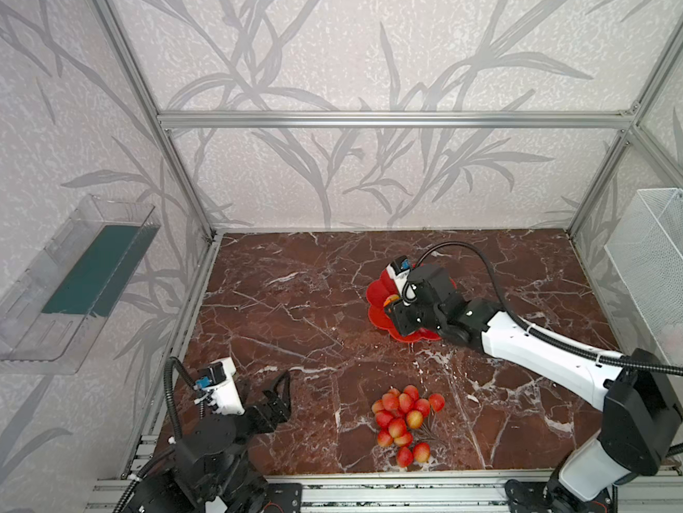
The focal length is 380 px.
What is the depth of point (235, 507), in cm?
63.2
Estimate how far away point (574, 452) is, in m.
0.617
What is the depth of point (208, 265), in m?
1.180
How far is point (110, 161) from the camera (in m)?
0.828
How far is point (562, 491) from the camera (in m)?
0.660
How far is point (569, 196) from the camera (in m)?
1.192
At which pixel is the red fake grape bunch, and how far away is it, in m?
(398, 412), 0.831 m
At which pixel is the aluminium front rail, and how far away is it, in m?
(327, 502), 0.766 m
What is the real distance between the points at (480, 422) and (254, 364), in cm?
55.4
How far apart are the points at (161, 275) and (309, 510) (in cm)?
68.6
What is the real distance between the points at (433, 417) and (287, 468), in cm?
33.2
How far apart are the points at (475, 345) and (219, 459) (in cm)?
40.0
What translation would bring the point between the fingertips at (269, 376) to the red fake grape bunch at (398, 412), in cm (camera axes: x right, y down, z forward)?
24.9, 11.3, 11.6
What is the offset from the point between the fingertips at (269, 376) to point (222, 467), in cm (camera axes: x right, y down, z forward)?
-1.2, 7.1, -18.8
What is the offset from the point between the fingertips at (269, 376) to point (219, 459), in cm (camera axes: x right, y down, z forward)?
-0.9, 5.0, -20.6
